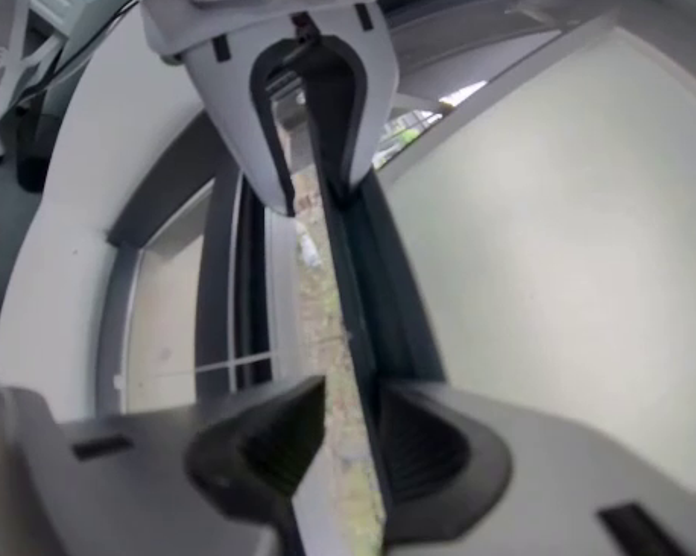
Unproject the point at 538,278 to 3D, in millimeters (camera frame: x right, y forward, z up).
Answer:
(284, 283, -4)

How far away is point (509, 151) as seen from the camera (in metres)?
0.33

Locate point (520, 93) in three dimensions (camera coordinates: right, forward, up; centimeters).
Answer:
(34.5, 30.7, 36.3)

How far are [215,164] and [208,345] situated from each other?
0.44 meters

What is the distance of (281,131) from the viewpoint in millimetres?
392

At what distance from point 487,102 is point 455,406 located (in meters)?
0.54

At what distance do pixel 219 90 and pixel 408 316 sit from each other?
135 millimetres

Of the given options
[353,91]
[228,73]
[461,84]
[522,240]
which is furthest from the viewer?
[461,84]

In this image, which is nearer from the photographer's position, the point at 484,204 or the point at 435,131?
the point at 484,204

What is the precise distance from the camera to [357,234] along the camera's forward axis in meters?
0.14

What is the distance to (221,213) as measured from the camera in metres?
0.22

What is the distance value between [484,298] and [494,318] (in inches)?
1.41

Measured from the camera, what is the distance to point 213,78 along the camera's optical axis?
0.229ft

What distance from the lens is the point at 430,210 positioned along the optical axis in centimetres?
43.1

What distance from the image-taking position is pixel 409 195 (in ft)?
1.56

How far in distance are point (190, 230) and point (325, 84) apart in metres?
0.68

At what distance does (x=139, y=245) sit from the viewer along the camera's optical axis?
1.973ft

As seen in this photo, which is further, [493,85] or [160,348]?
[160,348]

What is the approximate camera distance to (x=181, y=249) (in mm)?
673

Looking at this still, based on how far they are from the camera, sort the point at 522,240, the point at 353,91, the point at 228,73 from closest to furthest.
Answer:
the point at 228,73 → the point at 353,91 → the point at 522,240

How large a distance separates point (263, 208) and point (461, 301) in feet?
1.08

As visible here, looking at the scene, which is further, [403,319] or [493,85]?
[493,85]

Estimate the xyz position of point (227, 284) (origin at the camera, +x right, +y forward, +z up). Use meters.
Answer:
(-0.098, 0.172, -0.006)
